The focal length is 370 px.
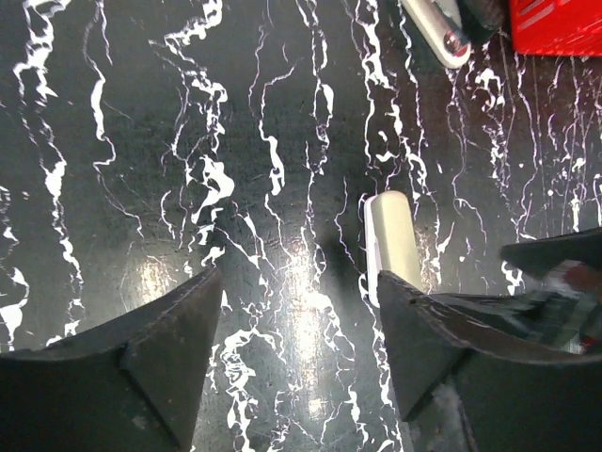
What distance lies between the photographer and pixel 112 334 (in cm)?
7.9

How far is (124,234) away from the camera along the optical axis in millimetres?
299

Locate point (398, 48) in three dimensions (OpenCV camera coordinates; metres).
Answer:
(0.096, -0.180, 0.363)

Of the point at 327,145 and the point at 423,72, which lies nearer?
the point at 327,145

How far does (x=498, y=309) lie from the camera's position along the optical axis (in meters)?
0.19

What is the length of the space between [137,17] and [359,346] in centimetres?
35.0

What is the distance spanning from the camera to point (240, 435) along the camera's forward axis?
320 mm

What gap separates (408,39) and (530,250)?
0.24m

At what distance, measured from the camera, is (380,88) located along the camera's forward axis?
357mm

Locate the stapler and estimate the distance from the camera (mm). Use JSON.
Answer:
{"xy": [393, 240], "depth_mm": 308}

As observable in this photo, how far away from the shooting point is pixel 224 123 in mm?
320

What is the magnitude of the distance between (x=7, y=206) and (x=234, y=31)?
0.23m

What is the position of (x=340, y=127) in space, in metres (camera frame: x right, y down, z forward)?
(0.036, -0.096, 0.346)

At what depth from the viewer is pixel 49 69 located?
28.7 cm

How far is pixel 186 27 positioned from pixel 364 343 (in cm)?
32.6

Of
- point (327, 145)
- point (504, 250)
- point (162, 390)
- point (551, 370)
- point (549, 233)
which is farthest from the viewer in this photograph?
point (549, 233)

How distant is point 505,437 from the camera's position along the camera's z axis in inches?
2.40

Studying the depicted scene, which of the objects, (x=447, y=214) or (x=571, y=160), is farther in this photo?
(x=571, y=160)
